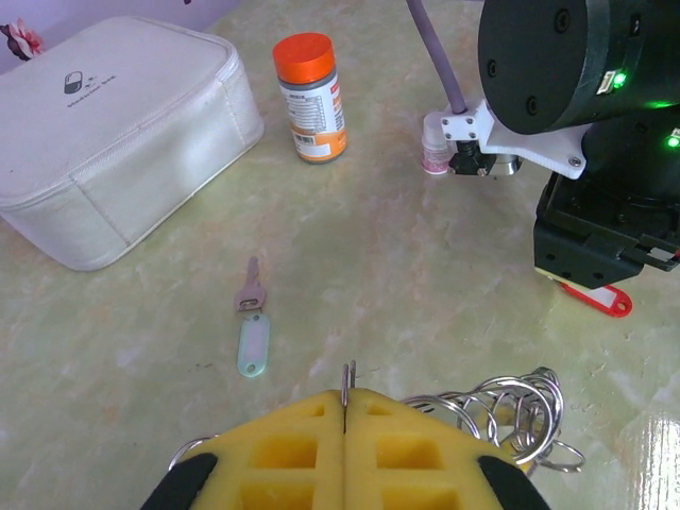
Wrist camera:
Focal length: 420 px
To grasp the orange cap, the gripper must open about 49 millimetres.
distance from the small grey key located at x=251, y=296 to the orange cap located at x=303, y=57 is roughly 201 millimetres
